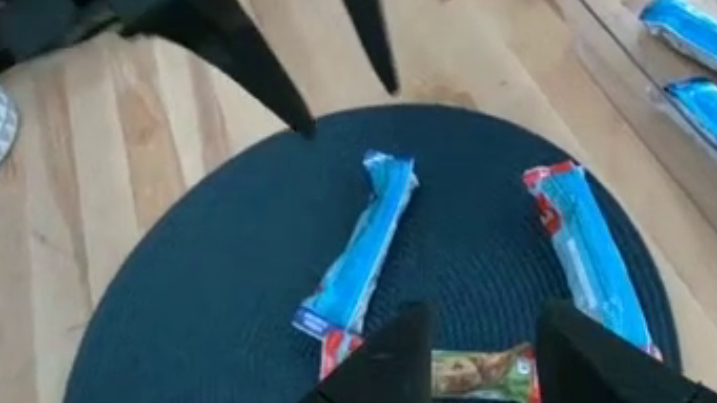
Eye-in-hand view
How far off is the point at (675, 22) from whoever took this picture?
16.8in
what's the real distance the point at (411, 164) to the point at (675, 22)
7.7in
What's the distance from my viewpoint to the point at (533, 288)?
15.3in
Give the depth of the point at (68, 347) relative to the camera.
19.2in
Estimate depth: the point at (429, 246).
16.8in
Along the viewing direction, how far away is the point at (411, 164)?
17.6in
